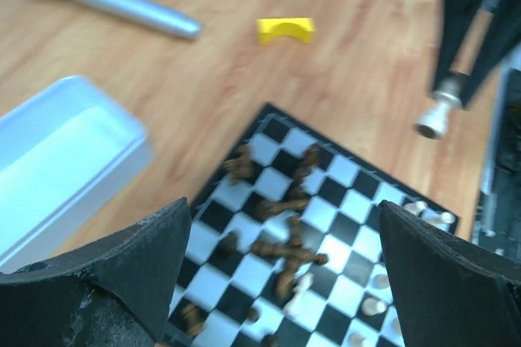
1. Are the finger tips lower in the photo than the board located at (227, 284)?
no
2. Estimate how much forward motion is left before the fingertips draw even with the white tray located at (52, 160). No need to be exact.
about 14cm
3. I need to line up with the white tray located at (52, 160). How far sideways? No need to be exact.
left: 25cm
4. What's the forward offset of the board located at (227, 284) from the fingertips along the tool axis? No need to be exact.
about 3cm
